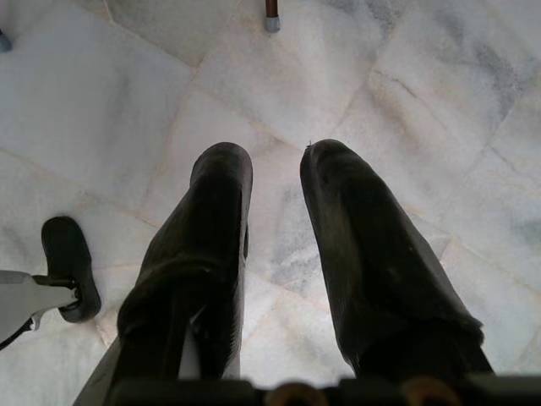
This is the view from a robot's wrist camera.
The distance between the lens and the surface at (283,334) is sixty-five centimetres.
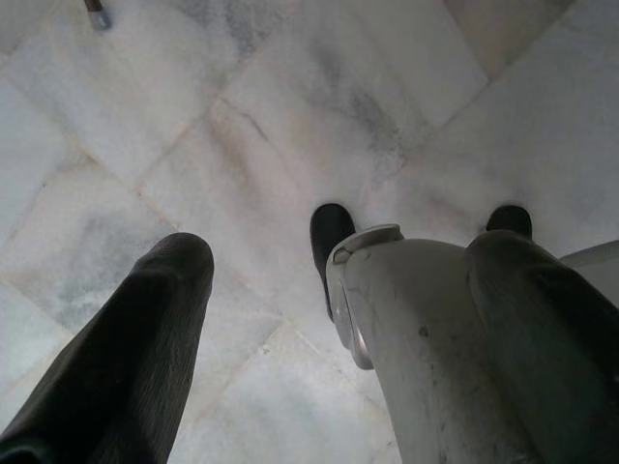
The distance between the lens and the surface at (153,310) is seven centimetres.
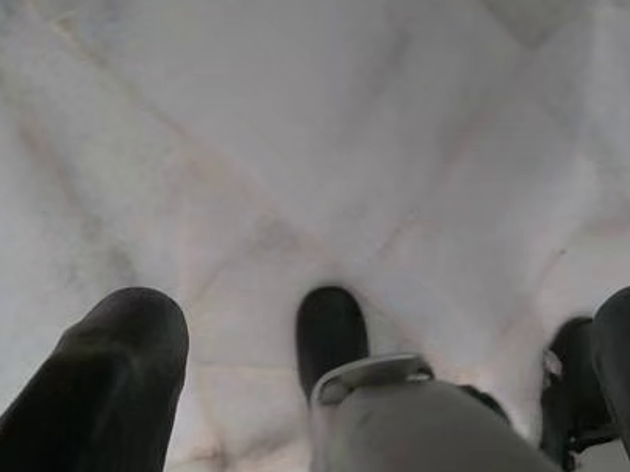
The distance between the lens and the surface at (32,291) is fifty-nine centimetres.
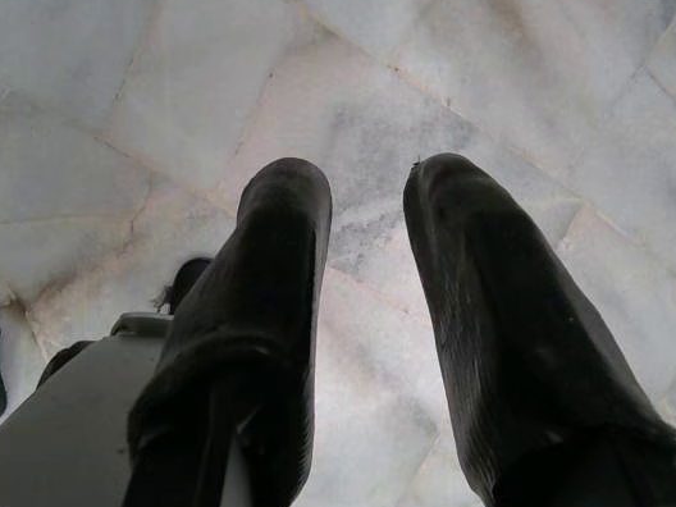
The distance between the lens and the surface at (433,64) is sixty-three centimetres.
